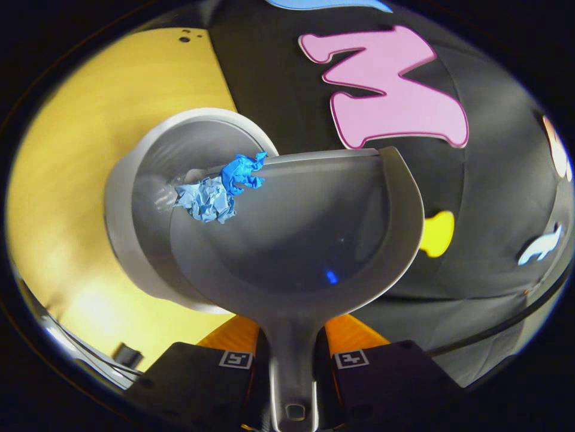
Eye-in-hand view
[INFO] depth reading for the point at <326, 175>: 17.3 centimeters
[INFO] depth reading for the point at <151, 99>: 28.1 centimeters
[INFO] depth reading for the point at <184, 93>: 35.2 centimeters
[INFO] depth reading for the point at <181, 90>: 34.1 centimeters
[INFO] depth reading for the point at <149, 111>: 28.7 centimeters
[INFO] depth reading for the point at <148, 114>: 28.6 centimeters
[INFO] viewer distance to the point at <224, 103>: 47.6 centimeters
